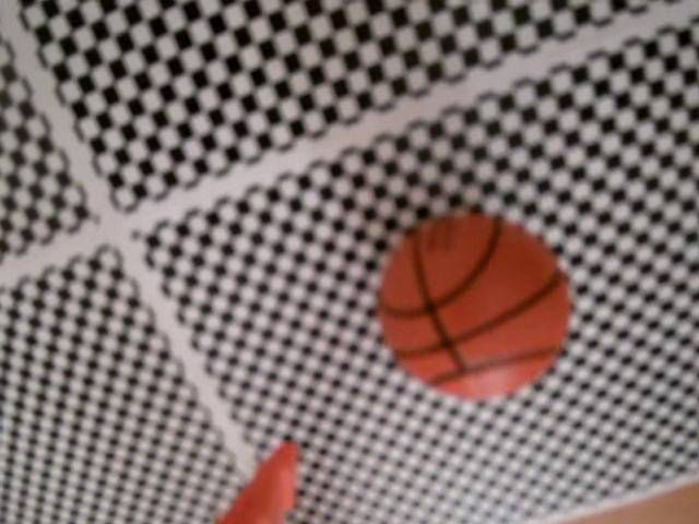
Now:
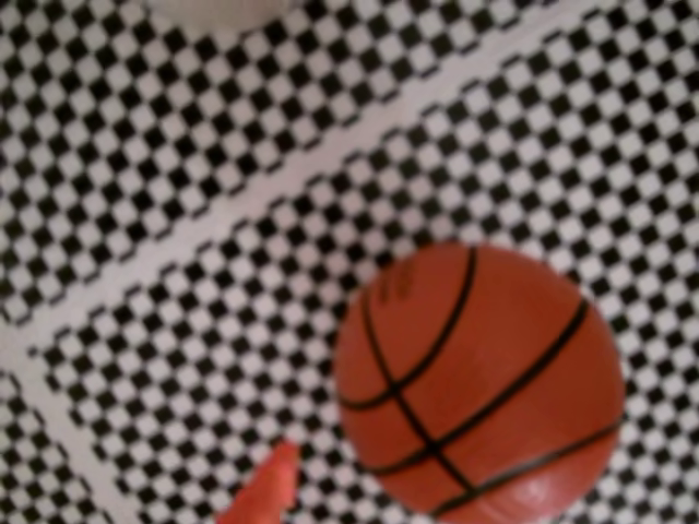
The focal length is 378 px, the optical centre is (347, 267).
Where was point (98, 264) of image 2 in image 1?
[198, 175]
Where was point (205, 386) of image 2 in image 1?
[268, 284]
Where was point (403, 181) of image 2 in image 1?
[451, 152]
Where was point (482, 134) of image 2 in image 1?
[521, 125]
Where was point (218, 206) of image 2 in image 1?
[301, 145]
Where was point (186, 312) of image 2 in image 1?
[262, 225]
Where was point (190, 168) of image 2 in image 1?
[284, 109]
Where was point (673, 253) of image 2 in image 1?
[637, 245]
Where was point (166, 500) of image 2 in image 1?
[227, 359]
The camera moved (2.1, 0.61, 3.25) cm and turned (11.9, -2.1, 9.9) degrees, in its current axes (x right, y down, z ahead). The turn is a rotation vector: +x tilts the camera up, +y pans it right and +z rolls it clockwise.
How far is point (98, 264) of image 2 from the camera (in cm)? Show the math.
In image 1: (198, 175)
Lens distortion: small
Corrected for the turn = (198, 175) rotated by (-11.9, 2.1, -9.9) degrees = (210, 280)
Disparity in x = 210 - 98 = 112 px
Pixels from centre = 210 - 347 = -137 px
Depth = (focal length · move right - pixels from centre · move ahead) / disparity = (378 · 2.1 - (-137) · 3.25) / 112 = (793.8 - (-445.25)) / 112 = 1239.05 / 112 = 11.1 cm
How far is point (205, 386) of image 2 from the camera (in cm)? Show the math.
In image 1: (268, 284)
Lens distortion: small
Corrected for the turn = (268, 284) rotated by (-11.9, 2.1, -9.9) degrees = (291, 377)
Disparity in x = 291 - 205 = 86 px
Pixels from centre = 291 - 347 = -56 px
Depth = (focal length · move right - pixels from centre · move ahead) / disparity = (378 · 2.1 - (-56) · 3.25) / 86 = (793.8 - (-182)) / 86 = 975.8 / 86 = 11.3 cm
